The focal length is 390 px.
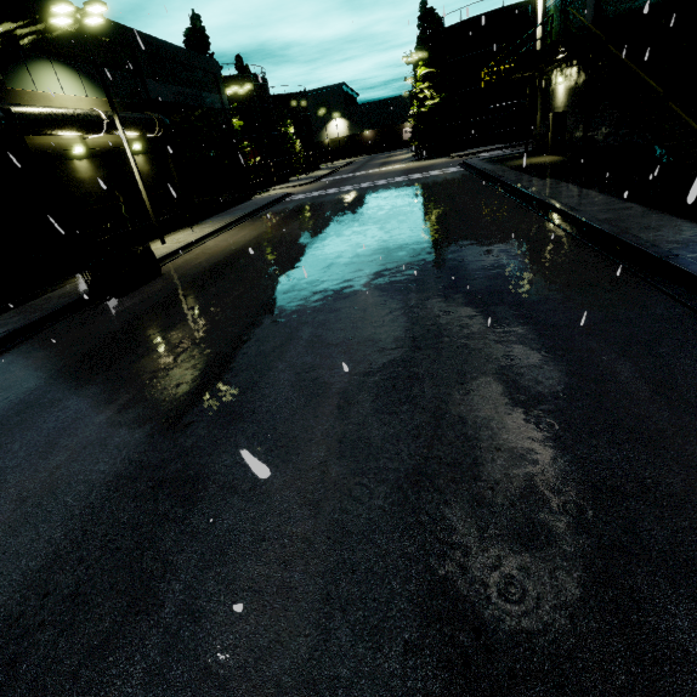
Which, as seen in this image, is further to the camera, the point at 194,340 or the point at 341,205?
the point at 341,205

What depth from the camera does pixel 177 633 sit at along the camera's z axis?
305 cm

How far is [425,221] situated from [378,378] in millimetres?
11029

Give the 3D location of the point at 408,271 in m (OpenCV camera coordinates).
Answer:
(1.54, -2.01, 10.07)

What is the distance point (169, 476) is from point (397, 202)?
19184 mm

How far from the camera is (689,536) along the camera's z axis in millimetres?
3165

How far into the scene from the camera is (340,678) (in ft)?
8.72

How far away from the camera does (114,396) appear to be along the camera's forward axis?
21.8 ft

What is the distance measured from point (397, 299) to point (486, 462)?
4937 mm

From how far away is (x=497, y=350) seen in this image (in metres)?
6.00

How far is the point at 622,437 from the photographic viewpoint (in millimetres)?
4132

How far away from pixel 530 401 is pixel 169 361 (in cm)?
639

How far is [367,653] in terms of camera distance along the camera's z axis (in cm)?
276

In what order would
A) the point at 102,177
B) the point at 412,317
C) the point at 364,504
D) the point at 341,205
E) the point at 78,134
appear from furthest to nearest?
1. the point at 341,205
2. the point at 102,177
3. the point at 78,134
4. the point at 412,317
5. the point at 364,504

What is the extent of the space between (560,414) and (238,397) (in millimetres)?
4362

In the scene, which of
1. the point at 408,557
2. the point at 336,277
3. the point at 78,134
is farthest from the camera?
the point at 78,134

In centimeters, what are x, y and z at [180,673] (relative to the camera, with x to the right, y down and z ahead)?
(-122, 235, 281)

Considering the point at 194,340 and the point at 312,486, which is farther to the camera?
the point at 194,340

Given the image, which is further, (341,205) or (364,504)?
(341,205)

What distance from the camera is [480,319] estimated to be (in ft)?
22.9

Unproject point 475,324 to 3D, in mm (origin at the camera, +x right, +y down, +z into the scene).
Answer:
(2200, -423, 6856)

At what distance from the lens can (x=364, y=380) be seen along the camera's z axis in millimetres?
5838

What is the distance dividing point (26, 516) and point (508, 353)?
657cm
